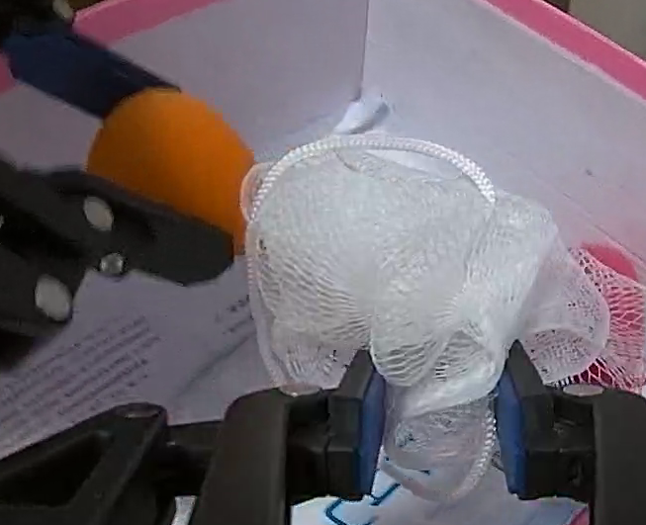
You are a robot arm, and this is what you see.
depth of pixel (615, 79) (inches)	8.6
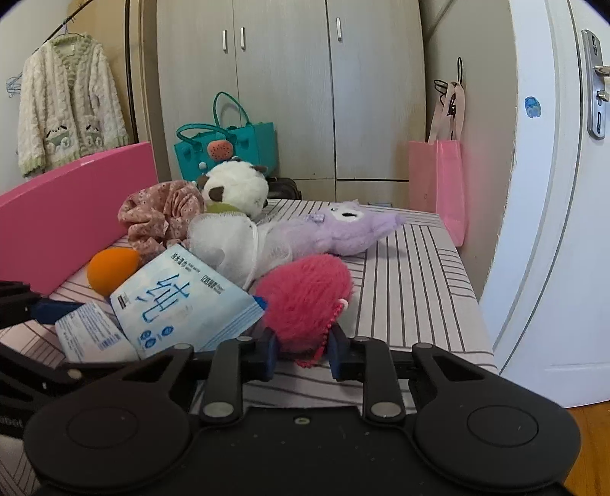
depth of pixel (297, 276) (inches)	5.6
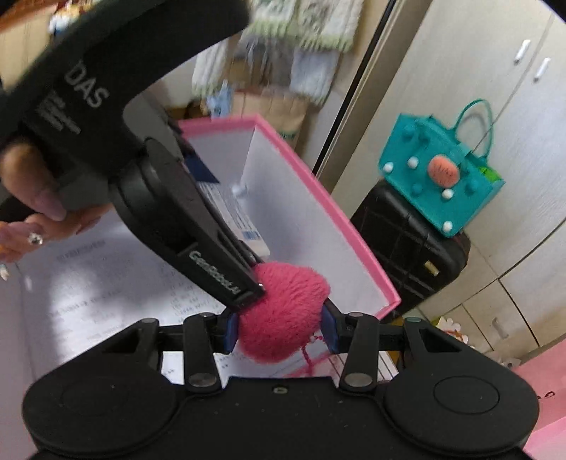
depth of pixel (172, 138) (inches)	4.8
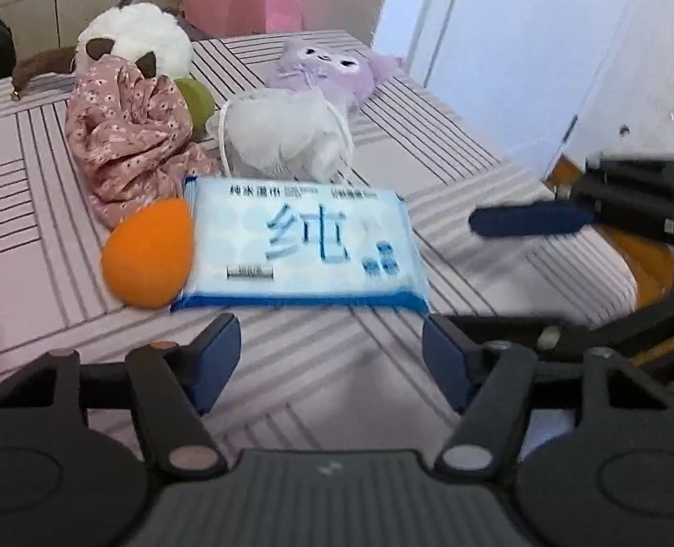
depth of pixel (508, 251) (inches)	11.3
